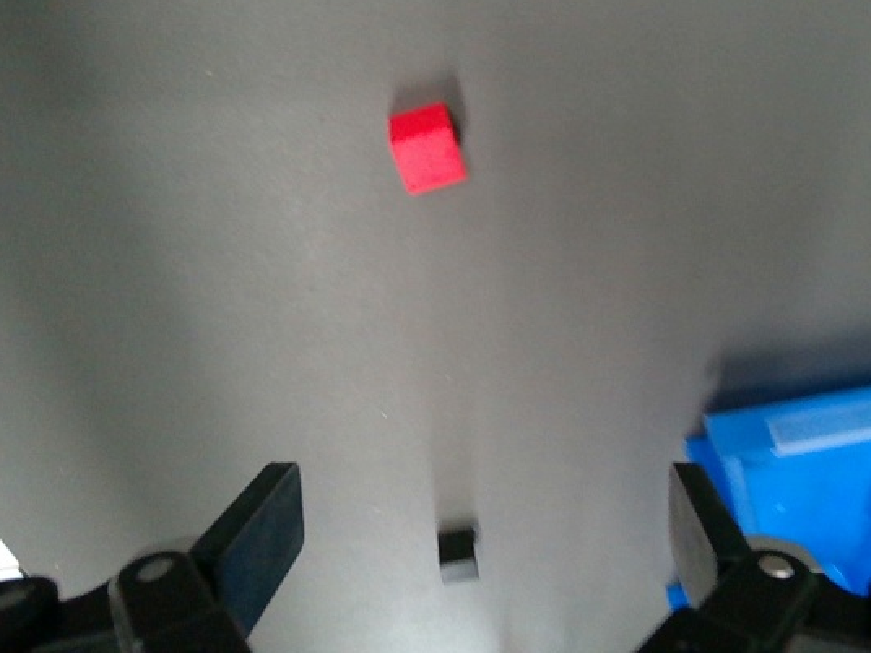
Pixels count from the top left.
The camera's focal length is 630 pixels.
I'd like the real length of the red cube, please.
about 1.9 inches
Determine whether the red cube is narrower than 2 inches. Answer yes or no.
yes
